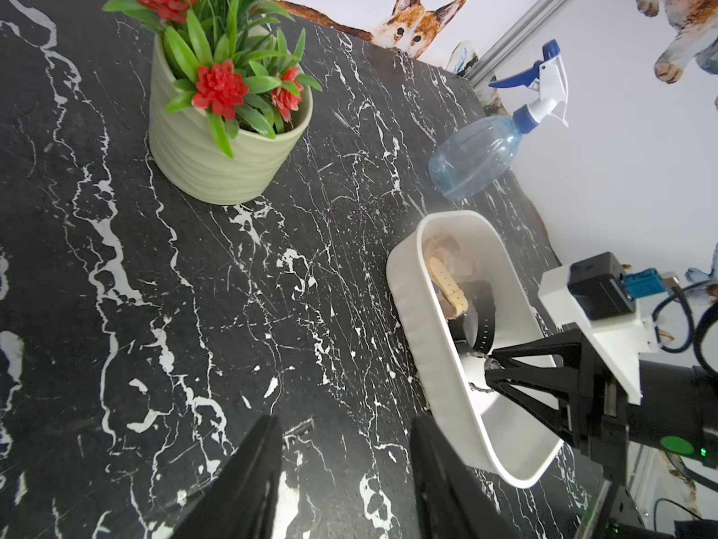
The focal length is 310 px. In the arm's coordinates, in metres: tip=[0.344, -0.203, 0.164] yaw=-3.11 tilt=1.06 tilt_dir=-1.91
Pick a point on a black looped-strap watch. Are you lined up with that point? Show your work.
Black looped-strap watch: at (485, 308)
Where the gripper would land, going straight down: (226, 429)
Offset right in the picture ≈ 0.263 m
Offset up in the picture ≈ 0.118 m
Picture right, in the arm's axes = (cos(yaw), sin(yaw)) = (cos(-3.11), sin(-3.11)) = (-1.000, -0.032)
Picture up, in the arm's axes = (-sin(yaw), cos(yaw)) = (0.032, -1.000)
Move = offset right × picture right + offset up × picture up = 0.263 × (-1.000, -0.032) + 0.118 × (0.032, -1.000) = (-0.259, -0.126) m
New position = tip + move = (0.344, -0.203) + (-0.259, -0.126) = (0.085, -0.329) m
Length of the move = √((-0.259)² + (-0.126)²) = 0.288 m
Lined up (within 0.02 m)? 0.288 ≥ 0.02, so no
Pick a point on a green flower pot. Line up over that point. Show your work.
Green flower pot: at (219, 180)
Where the gripper would land, going straight down: (226, 429)
Offset right in the picture ≈ -0.042 m
Offset up in the picture ≈ 0.149 m
Picture right, in the arm's axes = (cos(yaw), sin(yaw)) = (cos(-3.11), sin(-3.11)) = (-1.000, -0.032)
Picture up, in the arm's axes = (-sin(yaw), cos(yaw)) = (0.032, -1.000)
Move = offset right × picture right + offset up × picture up = -0.042 × (-1.000, -0.032) + 0.149 × (0.032, -1.000) = (0.047, -0.148) m
New position = tip + move = (0.344, -0.203) + (0.047, -0.148) = (0.391, -0.351) m
Length of the move = √(0.047² + (-0.148)²) = 0.155 m
Already lined up (within 0.02 m)? 0.155 ≥ 0.02, so no
